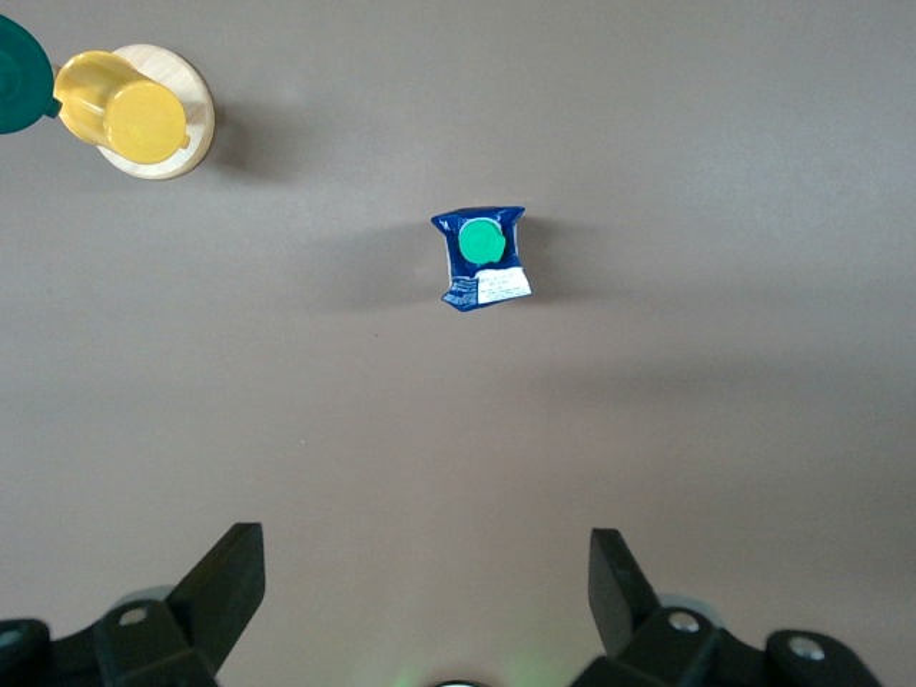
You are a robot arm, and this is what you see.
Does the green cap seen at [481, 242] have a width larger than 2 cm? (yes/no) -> yes
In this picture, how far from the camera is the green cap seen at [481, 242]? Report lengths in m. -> 0.393 m
